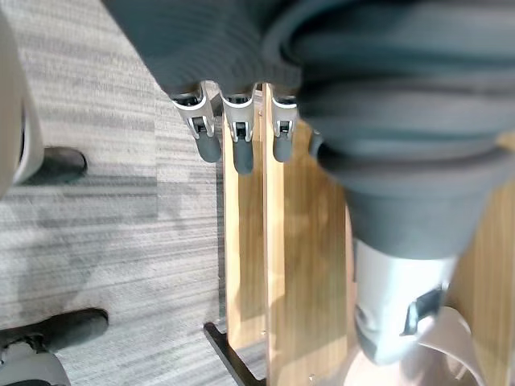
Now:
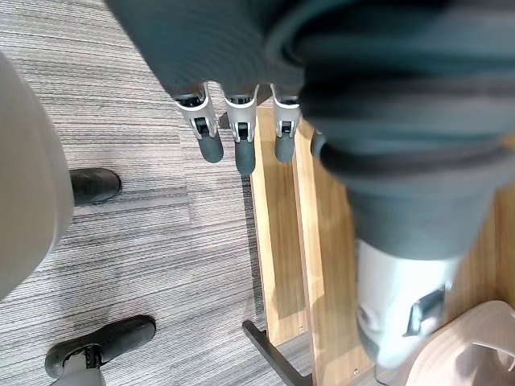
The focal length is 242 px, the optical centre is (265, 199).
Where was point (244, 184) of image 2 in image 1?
[218, 181]
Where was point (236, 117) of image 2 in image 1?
on the gripper
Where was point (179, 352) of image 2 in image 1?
[132, 351]
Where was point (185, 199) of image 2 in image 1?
[153, 190]
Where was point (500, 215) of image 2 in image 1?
hidden
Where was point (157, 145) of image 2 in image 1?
[129, 130]
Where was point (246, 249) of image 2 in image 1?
[214, 248]
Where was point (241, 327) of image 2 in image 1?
[202, 329]
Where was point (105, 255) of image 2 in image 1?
[60, 240]
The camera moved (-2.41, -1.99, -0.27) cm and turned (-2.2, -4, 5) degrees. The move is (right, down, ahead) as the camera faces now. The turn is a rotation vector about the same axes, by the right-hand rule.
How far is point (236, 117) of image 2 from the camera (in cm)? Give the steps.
Same point in image 1: it moves with the camera, so can't triangulate
Estimated depth ≈ 13.3 cm
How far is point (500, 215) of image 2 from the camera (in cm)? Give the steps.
Same point in image 1: hidden, so can't triangulate
Estimated depth ≈ 28.5 cm
